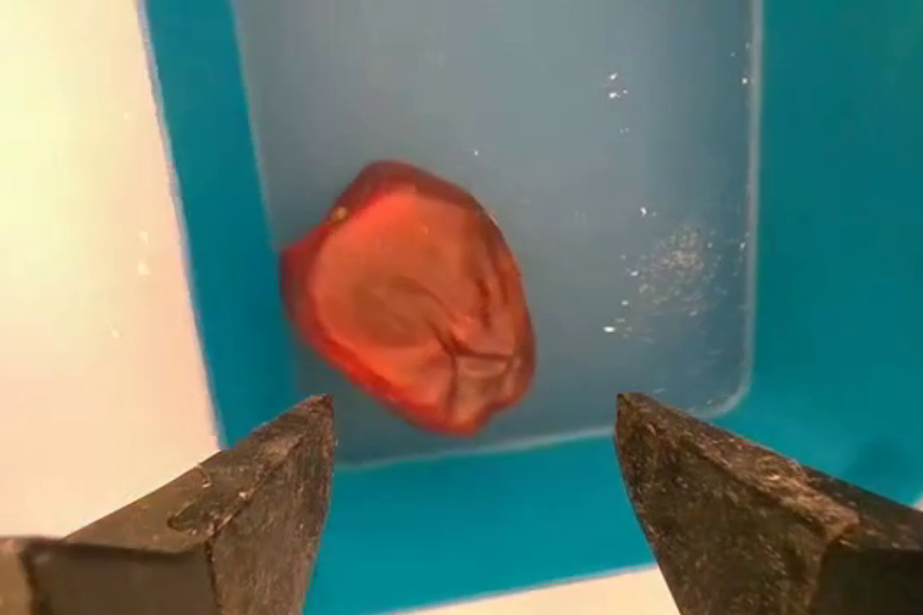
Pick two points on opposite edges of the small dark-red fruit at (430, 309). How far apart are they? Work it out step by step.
Real span ~ 6.8 cm
Opposite edges: (331, 215), (520, 395)
Span in pixels = sqrt((520 - 331)**2 + (395 - 215)**2) = 261 px
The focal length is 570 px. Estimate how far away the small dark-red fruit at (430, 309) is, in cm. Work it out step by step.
Distance = focal length * real span / span in pixels = 570 * 6.8 / 261 = 14.9 cm
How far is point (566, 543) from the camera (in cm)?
15.9
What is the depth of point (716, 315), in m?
0.203
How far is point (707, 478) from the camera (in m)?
0.077
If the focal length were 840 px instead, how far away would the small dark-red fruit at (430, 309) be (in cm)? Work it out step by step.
Distance = focal length * real span / span in pixels = 840 * 6.8 / 261 = 21.9 cm
